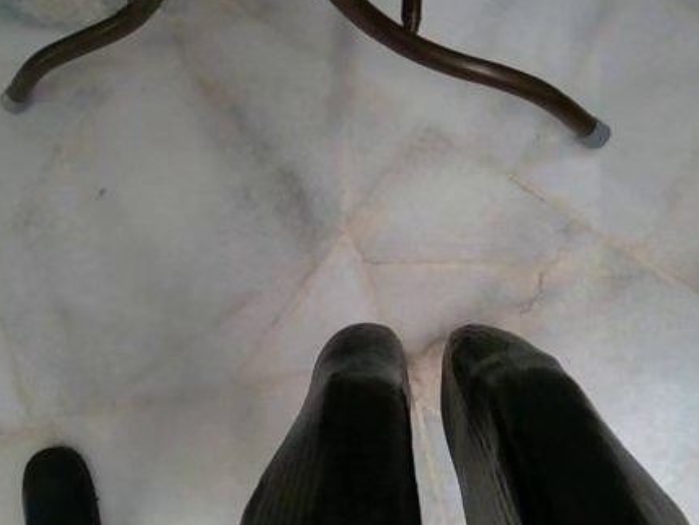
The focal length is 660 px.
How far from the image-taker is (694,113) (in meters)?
0.716

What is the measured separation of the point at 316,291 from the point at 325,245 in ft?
0.164

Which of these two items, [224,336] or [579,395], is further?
[224,336]

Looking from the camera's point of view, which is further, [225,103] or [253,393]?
[225,103]

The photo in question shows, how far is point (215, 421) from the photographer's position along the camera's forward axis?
2.155 ft

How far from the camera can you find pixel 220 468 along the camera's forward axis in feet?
2.116

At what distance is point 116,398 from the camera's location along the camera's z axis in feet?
2.193

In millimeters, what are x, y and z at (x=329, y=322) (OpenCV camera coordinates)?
(-21, 62, 678)

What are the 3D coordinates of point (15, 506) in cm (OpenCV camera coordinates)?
(-34.4, 25.0, 64.7)

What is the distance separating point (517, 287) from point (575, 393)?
0.622 m

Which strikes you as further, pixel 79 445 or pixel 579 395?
pixel 79 445

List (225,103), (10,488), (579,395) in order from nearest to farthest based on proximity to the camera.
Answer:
(579,395) → (10,488) → (225,103)

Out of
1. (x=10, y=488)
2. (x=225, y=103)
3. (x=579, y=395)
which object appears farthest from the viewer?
(x=225, y=103)

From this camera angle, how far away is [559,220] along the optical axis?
0.691 metres

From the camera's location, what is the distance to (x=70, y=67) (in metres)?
0.769

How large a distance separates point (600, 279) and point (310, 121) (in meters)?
0.349

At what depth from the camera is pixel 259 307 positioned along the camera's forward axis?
26.98 inches

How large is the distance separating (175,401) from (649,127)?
574 millimetres

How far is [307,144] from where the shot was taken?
727mm

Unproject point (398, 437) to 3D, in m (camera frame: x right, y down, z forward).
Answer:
(0.005, 0.019, 0.069)

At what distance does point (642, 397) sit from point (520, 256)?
0.181 m

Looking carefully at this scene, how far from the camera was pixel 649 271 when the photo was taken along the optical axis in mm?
676

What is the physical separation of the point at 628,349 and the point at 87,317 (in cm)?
56.0
